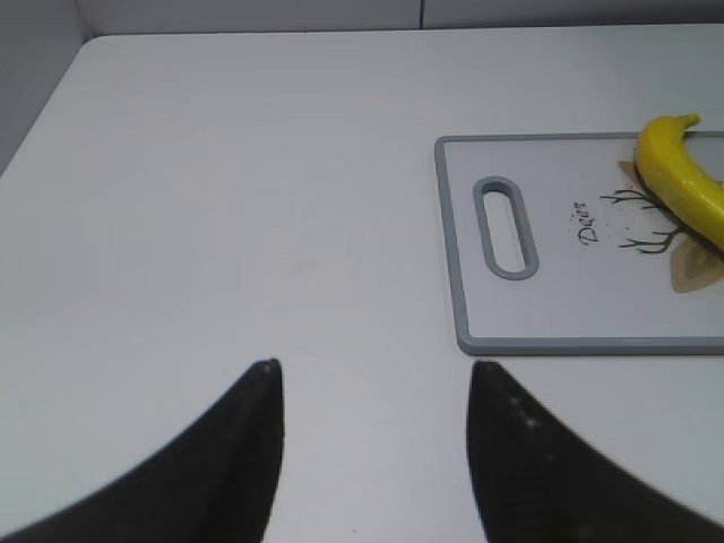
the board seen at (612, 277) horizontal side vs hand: right
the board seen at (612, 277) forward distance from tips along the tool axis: 28.1 cm
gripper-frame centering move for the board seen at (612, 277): 17.9 cm right, then 8.8 cm down
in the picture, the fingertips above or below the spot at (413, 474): above
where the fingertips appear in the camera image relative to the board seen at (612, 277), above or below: below
